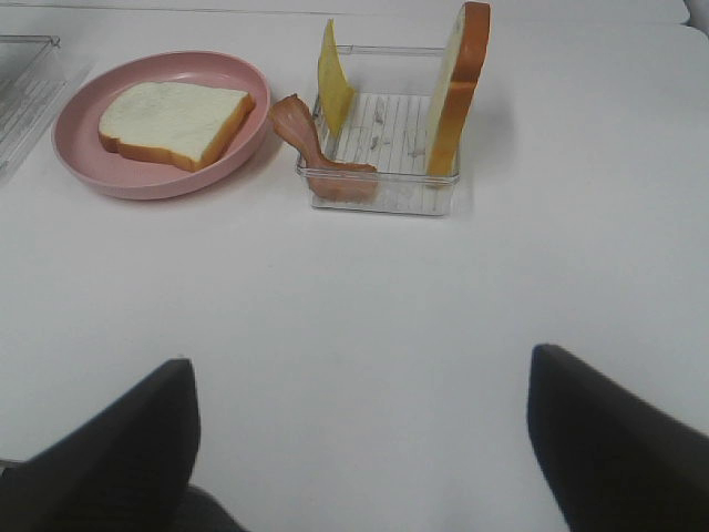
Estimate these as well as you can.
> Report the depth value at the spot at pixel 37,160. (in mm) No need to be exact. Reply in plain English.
It's roughly 537 millimetres from the lens.
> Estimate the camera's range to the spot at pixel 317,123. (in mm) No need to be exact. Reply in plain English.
505 millimetres from the camera.
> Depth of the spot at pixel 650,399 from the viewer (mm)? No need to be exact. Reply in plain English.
That's 90 millimetres.
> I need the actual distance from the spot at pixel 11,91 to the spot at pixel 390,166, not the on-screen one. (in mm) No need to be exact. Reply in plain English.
Estimated: 413 millimetres.
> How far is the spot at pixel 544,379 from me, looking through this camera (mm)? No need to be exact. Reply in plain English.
Around 121 millimetres.
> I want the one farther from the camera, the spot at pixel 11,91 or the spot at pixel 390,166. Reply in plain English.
It would be the spot at pixel 11,91.
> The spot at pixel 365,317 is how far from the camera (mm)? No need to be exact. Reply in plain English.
I'd estimate 408 millimetres.
